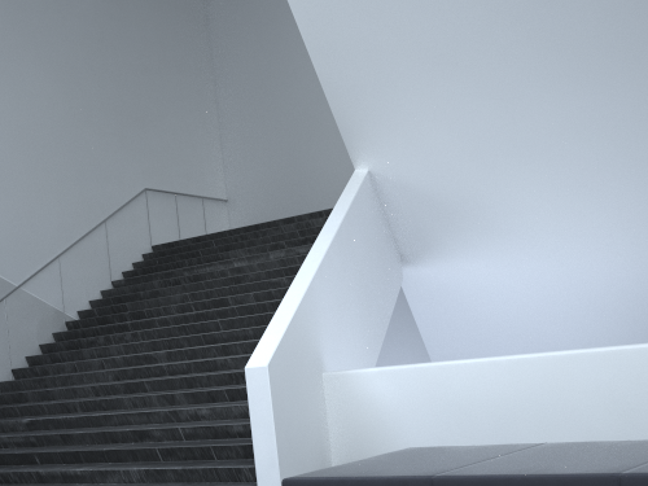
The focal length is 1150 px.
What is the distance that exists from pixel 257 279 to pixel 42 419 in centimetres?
404

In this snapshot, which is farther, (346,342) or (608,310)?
(608,310)

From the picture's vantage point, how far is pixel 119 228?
2073 centimetres

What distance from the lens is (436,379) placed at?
11.2 m

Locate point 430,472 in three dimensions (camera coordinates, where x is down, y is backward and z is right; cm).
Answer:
(137, -694, 63)

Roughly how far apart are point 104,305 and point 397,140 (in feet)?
22.1

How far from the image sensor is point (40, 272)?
1836 cm

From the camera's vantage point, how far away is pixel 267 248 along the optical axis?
1842cm

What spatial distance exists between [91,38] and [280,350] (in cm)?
1165

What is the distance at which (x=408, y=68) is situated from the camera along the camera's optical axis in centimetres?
1374

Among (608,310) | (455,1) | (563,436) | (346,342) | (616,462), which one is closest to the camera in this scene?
(616,462)

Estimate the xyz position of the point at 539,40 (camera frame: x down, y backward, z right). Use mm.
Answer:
(-2154, -12324, 2291)

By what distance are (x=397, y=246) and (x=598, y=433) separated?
24.4ft

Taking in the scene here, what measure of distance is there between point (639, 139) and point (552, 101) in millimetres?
1028

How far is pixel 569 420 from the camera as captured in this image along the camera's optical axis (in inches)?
409

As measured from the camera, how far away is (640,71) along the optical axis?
1202 centimetres

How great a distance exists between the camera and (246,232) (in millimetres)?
20187

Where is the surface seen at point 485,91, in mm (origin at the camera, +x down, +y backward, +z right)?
(-1764, -13436, 1869)

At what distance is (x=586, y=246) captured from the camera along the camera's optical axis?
15.1 meters

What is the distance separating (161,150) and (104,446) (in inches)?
405

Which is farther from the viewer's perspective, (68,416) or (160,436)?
(68,416)

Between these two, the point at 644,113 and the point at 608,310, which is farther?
the point at 608,310

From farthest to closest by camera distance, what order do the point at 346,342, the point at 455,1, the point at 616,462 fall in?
the point at 346,342 → the point at 455,1 → the point at 616,462
